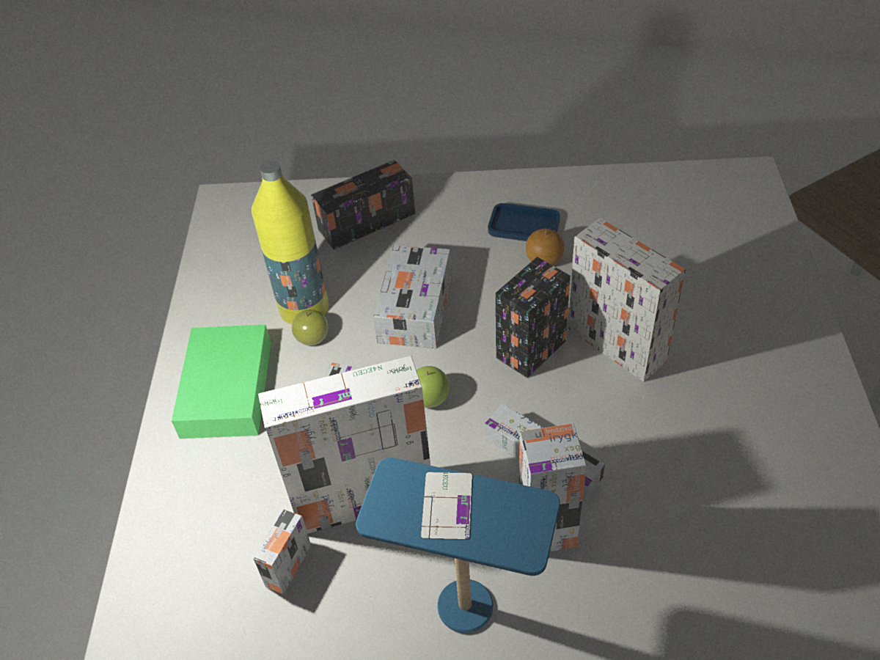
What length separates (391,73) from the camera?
3.49 m

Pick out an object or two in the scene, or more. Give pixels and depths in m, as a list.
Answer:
- bottle (288,245): 1.461 m

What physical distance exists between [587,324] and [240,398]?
563 mm

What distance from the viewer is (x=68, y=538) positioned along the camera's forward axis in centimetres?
226.0

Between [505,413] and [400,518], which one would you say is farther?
[505,413]

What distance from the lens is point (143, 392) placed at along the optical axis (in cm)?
254.5

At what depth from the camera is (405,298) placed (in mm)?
1539

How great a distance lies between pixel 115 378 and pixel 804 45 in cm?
263.3

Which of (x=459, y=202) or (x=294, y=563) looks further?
(x=459, y=202)

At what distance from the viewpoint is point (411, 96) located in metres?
3.38

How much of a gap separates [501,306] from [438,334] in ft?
0.58

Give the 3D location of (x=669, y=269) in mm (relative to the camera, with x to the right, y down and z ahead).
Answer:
(333, -88, 1351)

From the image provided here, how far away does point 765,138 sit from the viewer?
3121mm

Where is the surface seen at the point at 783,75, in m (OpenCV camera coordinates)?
(1.233, -0.912, 3.346)

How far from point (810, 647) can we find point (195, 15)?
11.419 ft

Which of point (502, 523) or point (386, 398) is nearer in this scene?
point (502, 523)

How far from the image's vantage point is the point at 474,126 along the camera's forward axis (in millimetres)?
3248

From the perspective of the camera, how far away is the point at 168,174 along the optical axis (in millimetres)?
3162
